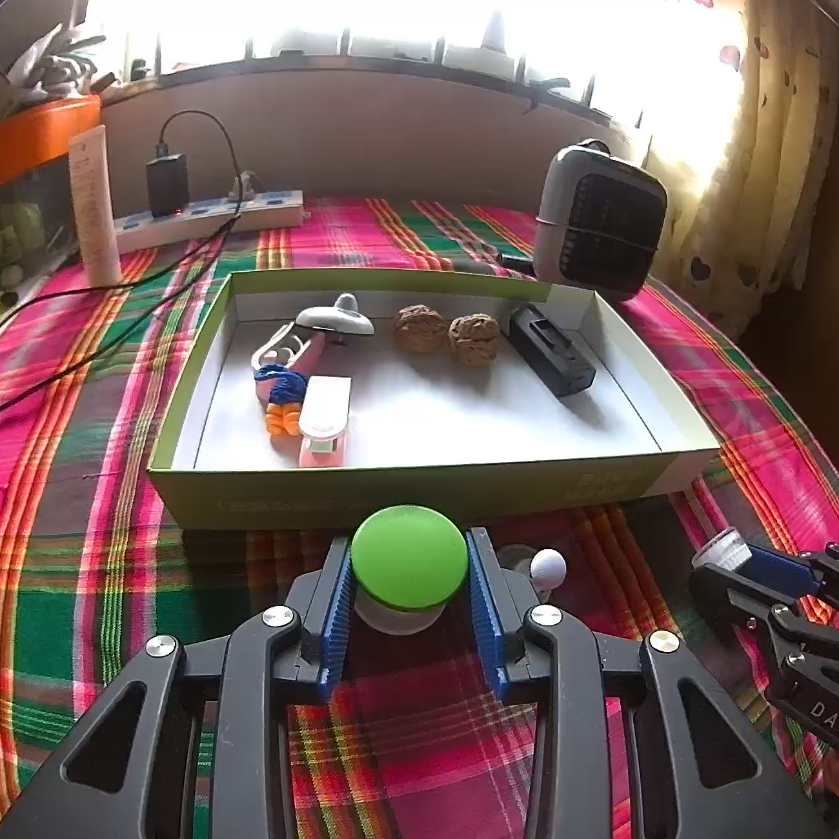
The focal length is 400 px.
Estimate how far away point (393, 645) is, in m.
0.117
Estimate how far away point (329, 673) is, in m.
0.068
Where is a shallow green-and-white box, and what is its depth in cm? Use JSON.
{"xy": [472, 444], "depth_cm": 17.9}
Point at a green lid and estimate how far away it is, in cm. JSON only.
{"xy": [408, 554], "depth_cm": 10.4}
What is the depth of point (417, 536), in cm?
10.8
